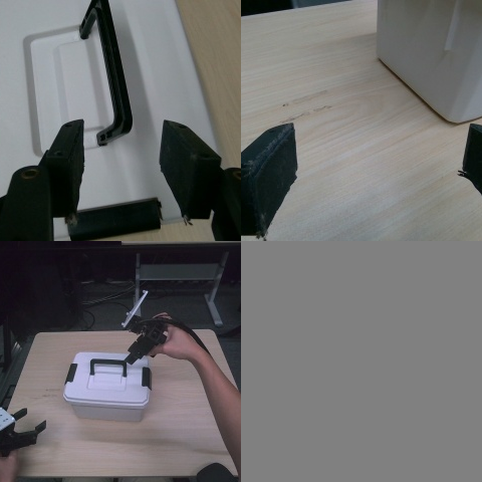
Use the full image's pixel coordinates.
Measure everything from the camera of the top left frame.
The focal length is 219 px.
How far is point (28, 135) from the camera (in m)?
0.177
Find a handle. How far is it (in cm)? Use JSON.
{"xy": [115, 118], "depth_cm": 14.6}
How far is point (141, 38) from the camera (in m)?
0.187
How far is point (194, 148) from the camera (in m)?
0.074
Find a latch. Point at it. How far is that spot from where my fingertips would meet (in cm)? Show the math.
Where the fingertips would meet: pixel (118, 133), depth ~ 11.2 cm
Latch: pixel (115, 220), depth ~ 16.0 cm
Forward = object depth - fingertip depth = 16.0 - 11.2 = 4.8 cm
Right of the fingertips ~ 0.1 cm
Down from the fingertips ~ 6.7 cm
Straight-line distance = sqrt(forward**2 + right**2 + down**2) = sqrt(4.8**2 + 0.1**2 + 6.7**2) = 8.2 cm
